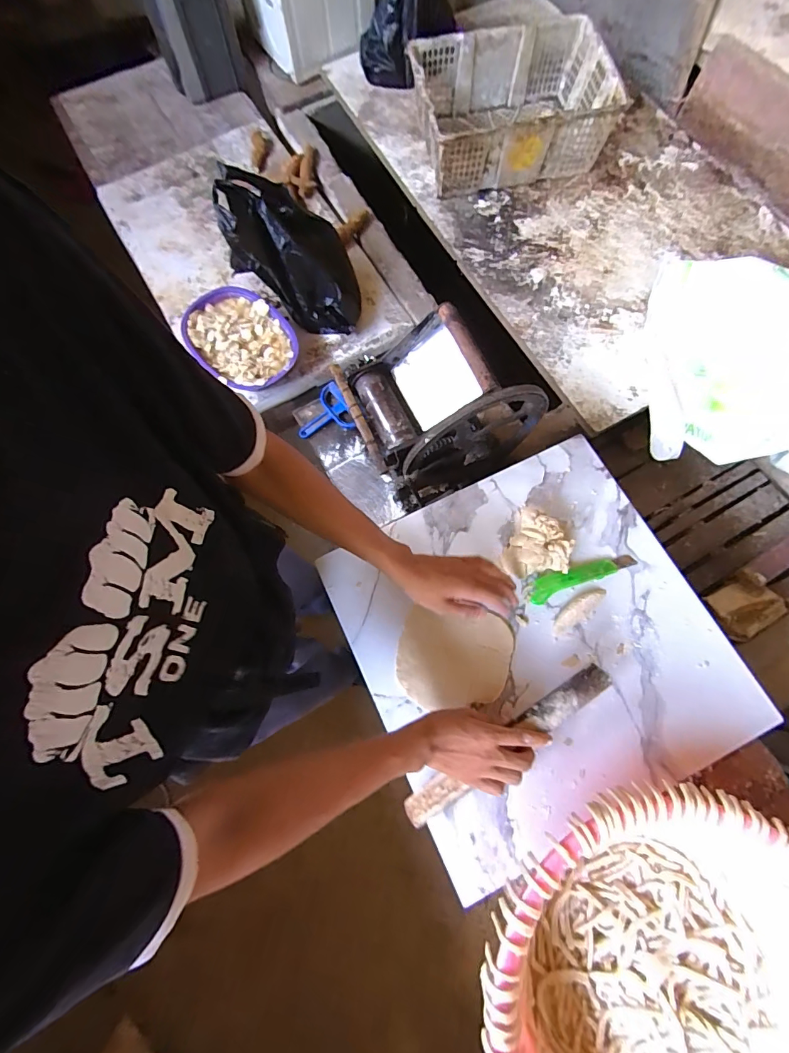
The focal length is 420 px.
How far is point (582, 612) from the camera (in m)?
0.618
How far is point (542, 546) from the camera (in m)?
0.610
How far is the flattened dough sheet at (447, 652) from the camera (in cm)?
60.9
